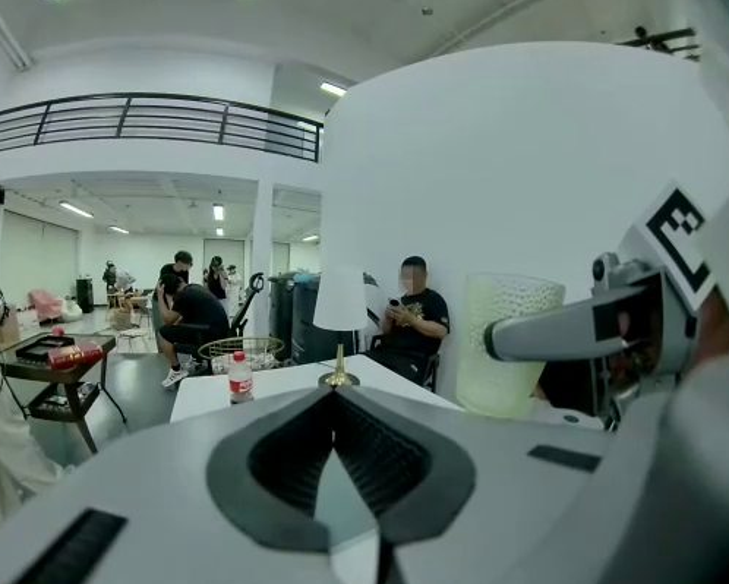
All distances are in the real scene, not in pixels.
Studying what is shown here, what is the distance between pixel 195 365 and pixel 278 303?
112.0 cm

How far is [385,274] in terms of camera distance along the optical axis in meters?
2.036

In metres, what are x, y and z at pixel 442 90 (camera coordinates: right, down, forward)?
(0.697, -1.606, 1.375)

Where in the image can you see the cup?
(498,381)

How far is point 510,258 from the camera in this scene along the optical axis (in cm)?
120.7

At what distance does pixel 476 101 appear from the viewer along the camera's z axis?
3.940 ft

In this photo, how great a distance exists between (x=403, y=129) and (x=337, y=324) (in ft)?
6.620

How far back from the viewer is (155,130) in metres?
1.760

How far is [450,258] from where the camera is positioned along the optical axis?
1523 mm

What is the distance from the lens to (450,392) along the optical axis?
4.970ft

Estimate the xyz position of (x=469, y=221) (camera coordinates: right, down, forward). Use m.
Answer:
(0.703, -0.454, 1.390)

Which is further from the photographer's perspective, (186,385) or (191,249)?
(191,249)

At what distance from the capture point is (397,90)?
1.745 m

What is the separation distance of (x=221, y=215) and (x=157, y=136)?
7.040 feet

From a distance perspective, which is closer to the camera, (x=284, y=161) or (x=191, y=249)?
(x=284, y=161)

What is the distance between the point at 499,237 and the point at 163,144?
3.778 meters

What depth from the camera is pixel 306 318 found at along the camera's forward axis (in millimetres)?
1617
